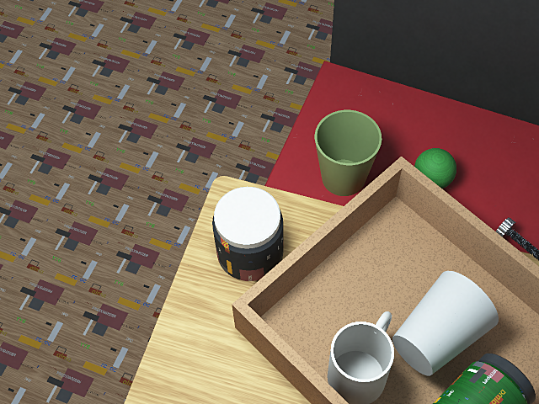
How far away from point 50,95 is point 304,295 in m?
1.564

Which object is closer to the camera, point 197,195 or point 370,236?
point 370,236

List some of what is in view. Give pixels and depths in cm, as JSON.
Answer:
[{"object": "mug", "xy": [361, 360], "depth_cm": 102.9}]

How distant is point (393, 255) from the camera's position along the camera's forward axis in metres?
1.104

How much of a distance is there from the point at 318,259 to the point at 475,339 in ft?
0.723

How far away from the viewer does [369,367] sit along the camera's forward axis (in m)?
1.024

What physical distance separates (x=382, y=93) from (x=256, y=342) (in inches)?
17.18

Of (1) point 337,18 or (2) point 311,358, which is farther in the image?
(1) point 337,18

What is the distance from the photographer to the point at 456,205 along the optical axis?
1057 mm

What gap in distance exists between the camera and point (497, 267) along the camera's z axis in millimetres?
1062

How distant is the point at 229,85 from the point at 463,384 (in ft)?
5.299

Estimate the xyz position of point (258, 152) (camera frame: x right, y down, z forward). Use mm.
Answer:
(-31, -136, 2310)

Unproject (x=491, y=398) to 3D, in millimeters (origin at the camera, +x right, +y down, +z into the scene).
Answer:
(244, 217, 924)

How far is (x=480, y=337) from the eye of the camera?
1.045 meters

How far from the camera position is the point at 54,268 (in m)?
2.145

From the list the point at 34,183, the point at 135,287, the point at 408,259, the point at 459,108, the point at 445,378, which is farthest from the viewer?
the point at 34,183

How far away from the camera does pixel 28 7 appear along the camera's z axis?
8.512 ft

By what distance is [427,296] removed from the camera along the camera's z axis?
3.293 feet
